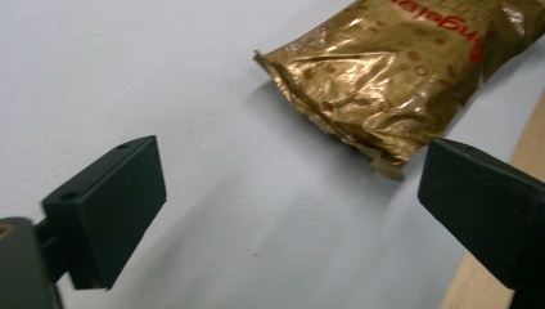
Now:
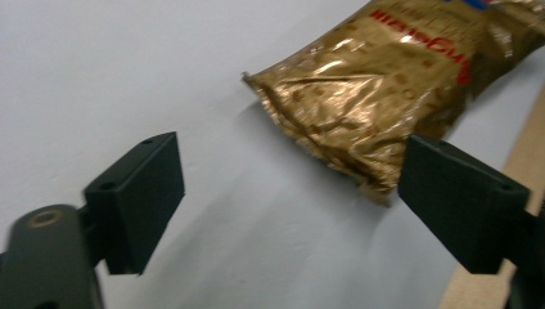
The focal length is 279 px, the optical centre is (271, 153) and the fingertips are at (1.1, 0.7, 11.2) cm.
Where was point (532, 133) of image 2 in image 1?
[542, 117]
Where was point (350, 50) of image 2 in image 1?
[361, 29]
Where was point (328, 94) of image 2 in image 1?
[340, 71]
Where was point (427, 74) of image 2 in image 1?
[439, 51]
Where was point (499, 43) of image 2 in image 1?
[512, 21]
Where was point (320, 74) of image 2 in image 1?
[332, 52]
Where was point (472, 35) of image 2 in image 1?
[484, 13]
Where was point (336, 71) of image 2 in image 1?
[347, 49]
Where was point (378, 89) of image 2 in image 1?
[390, 66]
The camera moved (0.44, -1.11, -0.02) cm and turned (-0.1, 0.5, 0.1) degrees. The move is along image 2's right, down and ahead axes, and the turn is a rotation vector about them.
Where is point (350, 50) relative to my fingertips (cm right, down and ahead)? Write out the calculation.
Same point in image 1: (361, 29)
Lens distortion: small
Corrected for the turn = (361, 29) rotated by (0.1, -0.5, -0.1) degrees = (358, 29)
Parallax in y = 29 - 50 = -21 px
Pixels from centre = 29 - 153 = -124 px
Depth = (focal length * move down - pixels from centre * move ahead) / parallax = (279 * (-1.11) - (-124) * (-0.02)) / (-21) = (-309.69 - 2.48) / (-21) = -312.17 / (-21) = 14.9 cm
Right of the camera = (x - centre x) * depth / focal length = (350 - 271) * 14.9 / 279 = 4.2 cm
Down from the camera = (y - centre y) * depth / focal length = (50 - 153) * 14.9 / 279 = -5.5 cm
Offset = (right, down, depth) - fingertips = (4.2, -5.5, 14.9) - (1.1, 0.7, 11.2) = (3.1, -6.2, 3.7) cm
Between the fingers? no
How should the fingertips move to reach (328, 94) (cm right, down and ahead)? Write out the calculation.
Same point in image 1: (340, 71)
Lens distortion: small
Corrected for the turn = (340, 71) rotated by (0.1, -0.5, -0.1) degrees = (337, 71)
Parallax in y = 71 - 94 = -23 px
Pixels from centre = 71 - 153 = -82 px
Depth = (focal length * move down - pixels from centre * move ahead) / parallax = (279 * (-1.11) - (-82) * (-0.02)) / (-23) = (-309.69 - 1.64) / (-23) = -311.33 / (-23) = 13.5 cm
Right of the camera = (x - centre x) * depth / focal length = (328 - 271) * 13.5 / 279 = 2.8 cm
Down from the camera = (y - centre y) * depth / focal length = (94 - 153) * 13.5 / 279 = -2.9 cm
Offset = (right, down, depth) - fingertips = (2.8, -2.9, 13.5) - (1.1, 0.7, 11.2) = (1.7, -3.6, 2.3) cm
Between the fingers? no
